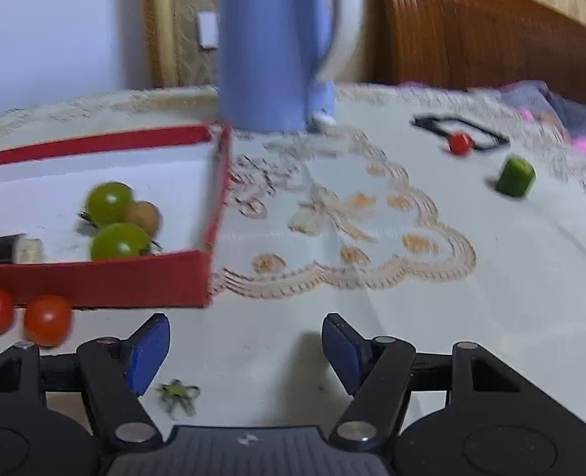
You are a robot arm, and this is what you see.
### Compute the depth of the bench at 352,299 in camera coordinates. (in millimetres) No need to be exact. Reply in plain English.
The bench at 352,299 appears at a camera distance of 195 mm.

### Give the depth of the point at 45,176 relative to the camera. (in millimetres) No need to be exact. Reply in plain English.
The camera depth at the point at 45,176 is 304 mm.

### Is the point at 15,190 more distant from the camera than 100 mm?
yep

### Taking depth into account, what's the distance between the point at 15,190 and the bench at 352,299, in millimetres? No need to be exact. Reply in plain English.
The point at 15,190 and the bench at 352,299 sit about 313 mm from each other.

### Compare the depth of the point at 427,251 and the point at 16,191. Which is farther? Reply in plain English.
Between the point at 16,191 and the point at 427,251, the one that lies farther from the camera is the point at 16,191.

